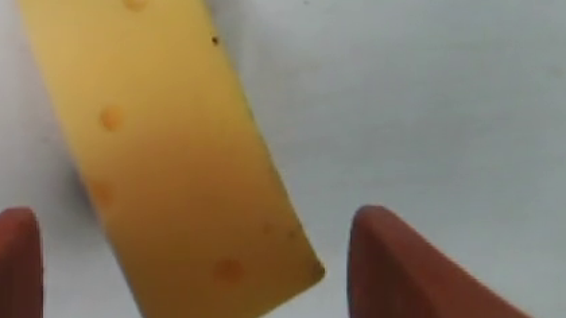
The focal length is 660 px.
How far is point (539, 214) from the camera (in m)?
0.213
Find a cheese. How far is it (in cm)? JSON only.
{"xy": [212, 248], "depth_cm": 10.8}
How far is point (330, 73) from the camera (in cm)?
15.8
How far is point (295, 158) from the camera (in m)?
0.166
